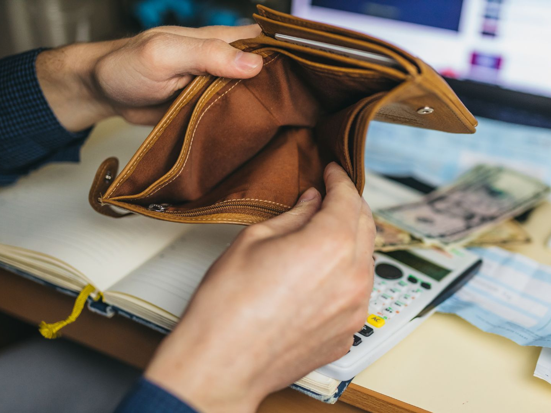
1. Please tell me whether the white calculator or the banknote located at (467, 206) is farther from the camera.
the banknote
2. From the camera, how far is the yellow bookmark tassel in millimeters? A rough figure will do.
281 millimeters
